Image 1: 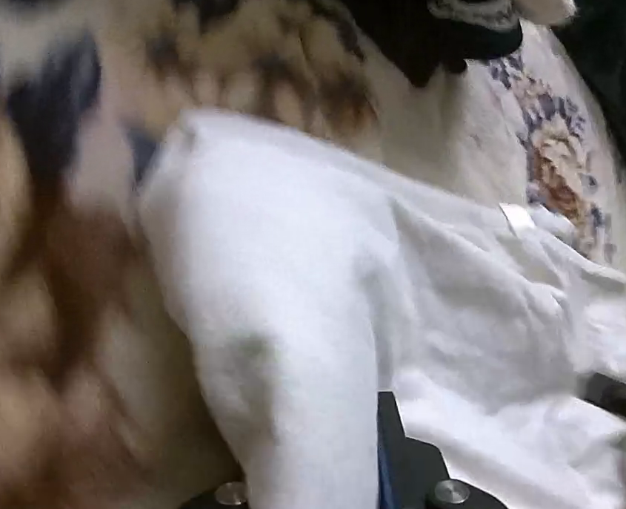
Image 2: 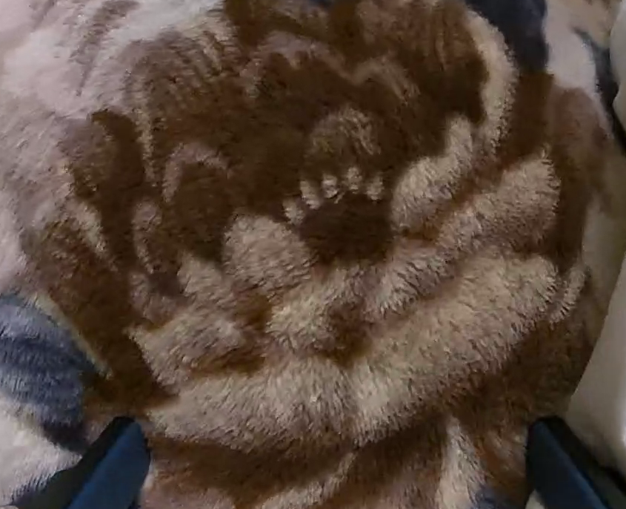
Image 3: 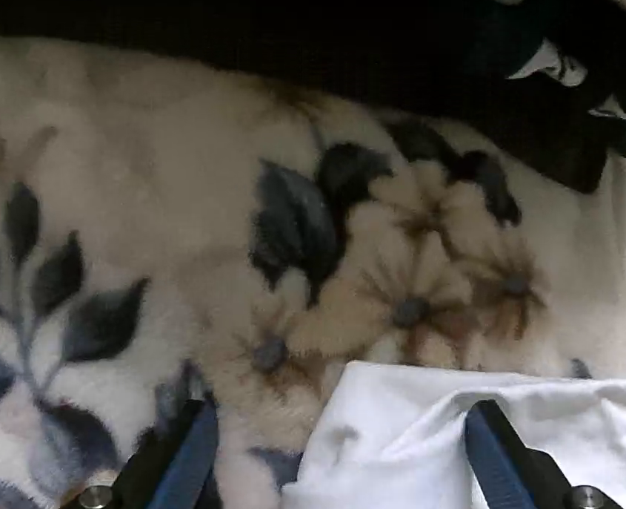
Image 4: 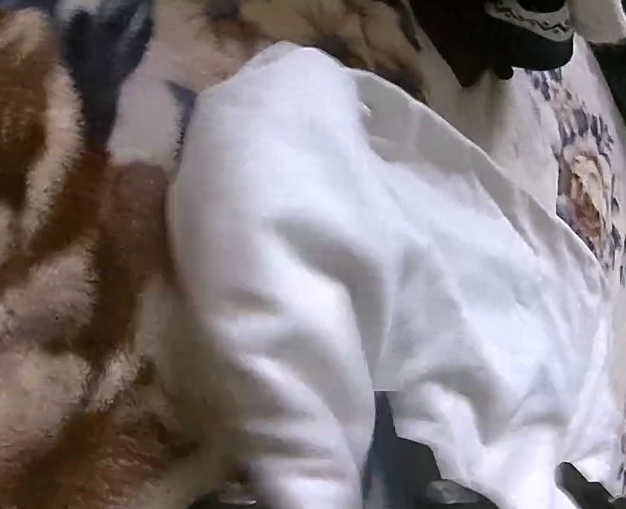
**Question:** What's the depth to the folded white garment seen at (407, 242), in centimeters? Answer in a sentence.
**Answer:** The depth of the folded white garment seen at (407, 242) is 12.9 cm.

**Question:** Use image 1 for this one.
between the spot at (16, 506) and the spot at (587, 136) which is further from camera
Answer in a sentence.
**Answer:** Of the spot at (16, 506) and the spot at (587, 136), the camera is farther from the spot at (587, 136).

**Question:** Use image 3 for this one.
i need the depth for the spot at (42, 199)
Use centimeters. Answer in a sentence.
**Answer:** By my estimate, the spot at (42, 199) is 11.4 cm from the camera.

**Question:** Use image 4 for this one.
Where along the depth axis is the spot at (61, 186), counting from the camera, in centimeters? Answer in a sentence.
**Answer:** The spot at (61, 186) is at a depth of 9.3 cm.

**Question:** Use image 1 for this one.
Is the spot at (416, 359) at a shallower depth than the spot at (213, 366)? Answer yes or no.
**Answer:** no

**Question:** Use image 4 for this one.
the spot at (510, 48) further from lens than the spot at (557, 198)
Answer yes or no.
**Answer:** no

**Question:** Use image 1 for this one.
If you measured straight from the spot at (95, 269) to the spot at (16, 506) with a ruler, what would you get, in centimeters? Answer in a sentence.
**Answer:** The distance of the spot at (95, 269) from the spot at (16, 506) is about 6.4 cm.

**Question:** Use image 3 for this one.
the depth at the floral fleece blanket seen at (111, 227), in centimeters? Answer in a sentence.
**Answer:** The image puts the floral fleece blanket seen at (111, 227) at a depth of 11.8 cm.

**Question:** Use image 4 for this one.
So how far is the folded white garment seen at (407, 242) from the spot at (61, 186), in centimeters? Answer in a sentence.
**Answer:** The Euclidean distance from the folded white garment seen at (407, 242) to the spot at (61, 186) measures 9.3 cm.

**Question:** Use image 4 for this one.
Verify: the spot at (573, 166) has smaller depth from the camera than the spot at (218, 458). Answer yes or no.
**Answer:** no

